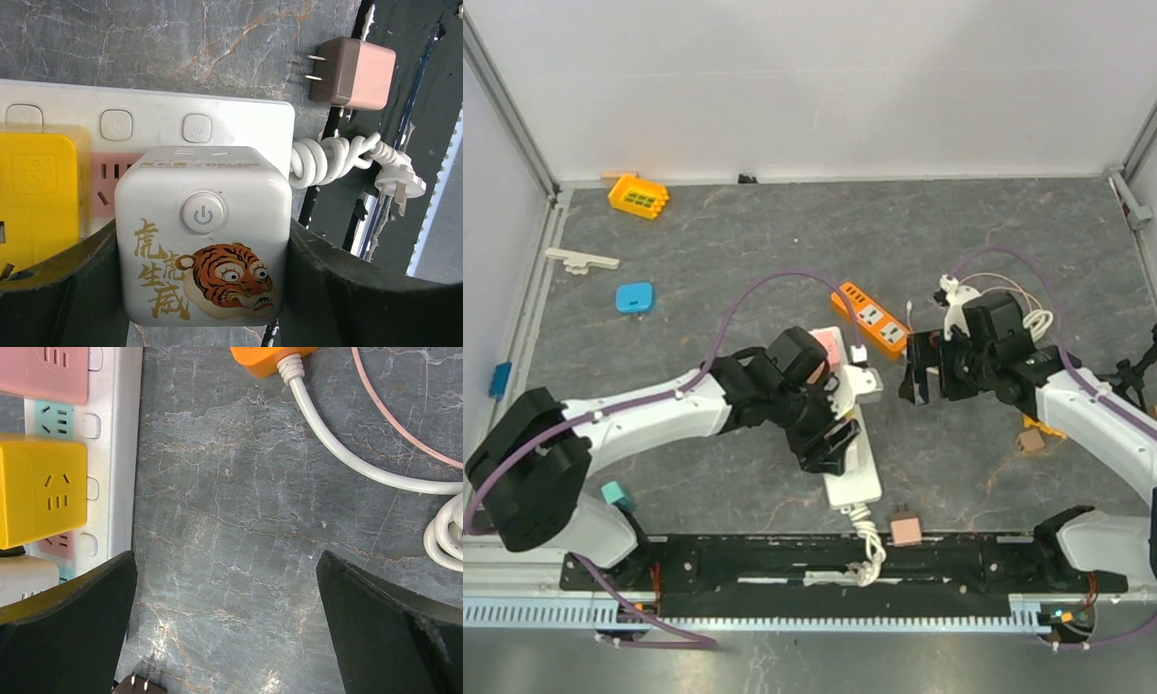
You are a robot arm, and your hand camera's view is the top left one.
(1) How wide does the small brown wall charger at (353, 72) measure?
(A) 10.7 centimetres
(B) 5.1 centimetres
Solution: (B) 5.1 centimetres
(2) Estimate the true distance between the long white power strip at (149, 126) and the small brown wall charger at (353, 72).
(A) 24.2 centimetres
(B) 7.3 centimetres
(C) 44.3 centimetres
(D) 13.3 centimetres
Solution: (D) 13.3 centimetres
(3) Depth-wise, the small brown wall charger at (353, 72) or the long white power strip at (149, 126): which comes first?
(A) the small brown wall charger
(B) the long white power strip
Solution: (B) the long white power strip
